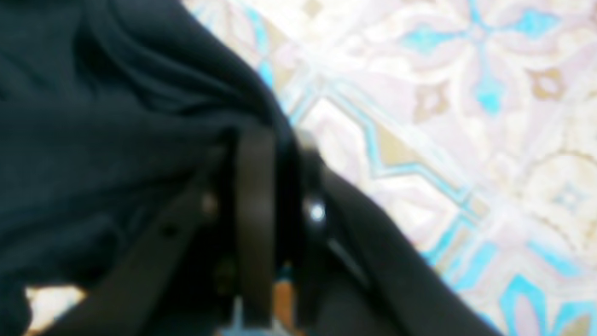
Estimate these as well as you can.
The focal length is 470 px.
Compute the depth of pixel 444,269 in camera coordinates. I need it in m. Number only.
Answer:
0.168
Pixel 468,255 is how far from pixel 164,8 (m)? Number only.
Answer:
0.133
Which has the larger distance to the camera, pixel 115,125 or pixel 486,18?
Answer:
pixel 486,18
